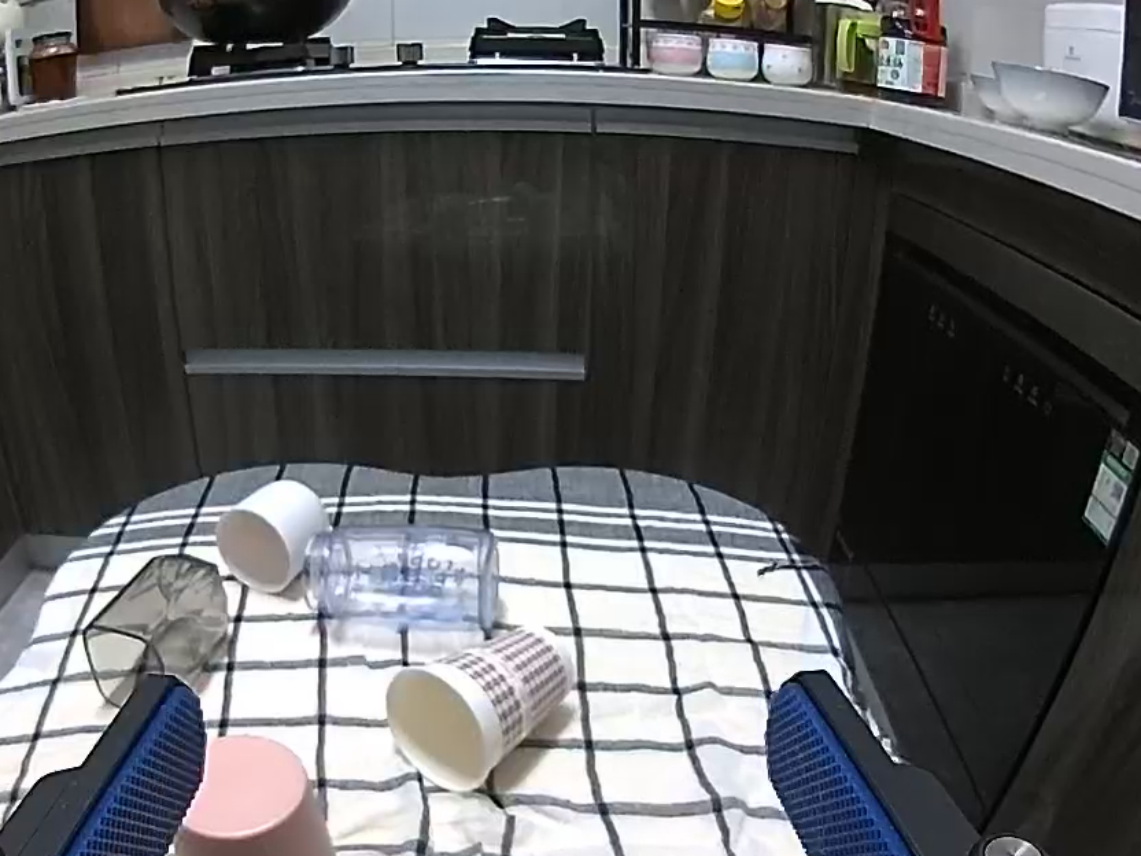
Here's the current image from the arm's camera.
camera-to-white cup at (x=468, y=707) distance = 41.0 cm
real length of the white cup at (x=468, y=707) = 10.7 cm
